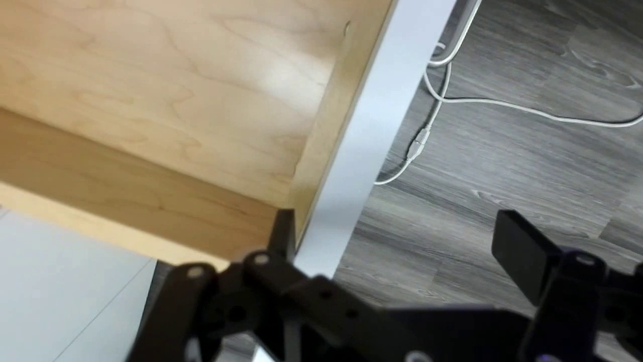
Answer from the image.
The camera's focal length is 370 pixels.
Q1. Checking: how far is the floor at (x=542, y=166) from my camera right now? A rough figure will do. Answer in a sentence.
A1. It's 989 millimetres away.

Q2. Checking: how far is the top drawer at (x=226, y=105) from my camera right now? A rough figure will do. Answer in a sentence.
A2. It's 237 millimetres away.

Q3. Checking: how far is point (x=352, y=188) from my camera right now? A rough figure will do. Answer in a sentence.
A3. It's 152 millimetres away.

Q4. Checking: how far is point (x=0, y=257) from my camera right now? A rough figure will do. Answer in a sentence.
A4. It's 435 millimetres away.

